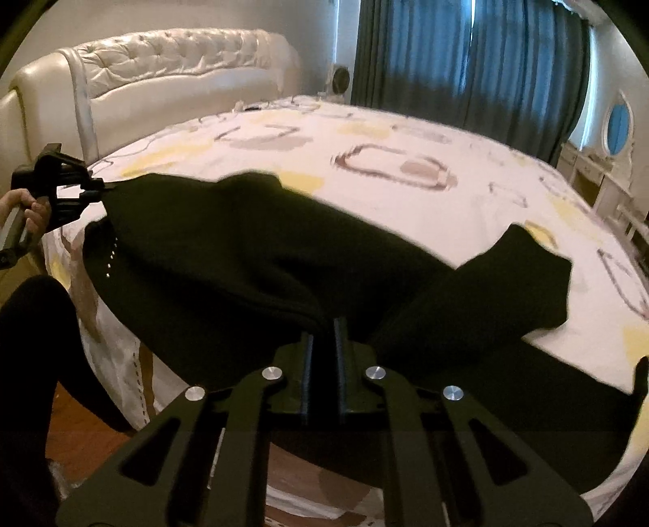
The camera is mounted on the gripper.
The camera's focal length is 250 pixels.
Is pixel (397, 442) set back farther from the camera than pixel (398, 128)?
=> No
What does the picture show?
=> A gripper's view of a dark piece of clothing lying on a bed in a bedroom.
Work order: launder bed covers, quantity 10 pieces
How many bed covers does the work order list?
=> 10 pieces
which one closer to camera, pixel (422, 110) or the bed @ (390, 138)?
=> The bed @ (390, 138)
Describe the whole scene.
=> A dark garment lies spread on a bed with a pale patterned cover and a tufted headboard, with black gripper jaws in the foreground. At the left, a hand holds another black gripper near the garment. Long curtains hang at the back, and a white dressing table with an oval mirror stands at the right.
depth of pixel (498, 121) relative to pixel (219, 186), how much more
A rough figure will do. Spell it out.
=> One hundred seventy-six centimetres
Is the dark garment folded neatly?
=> No, it's loosely spread and rumpled
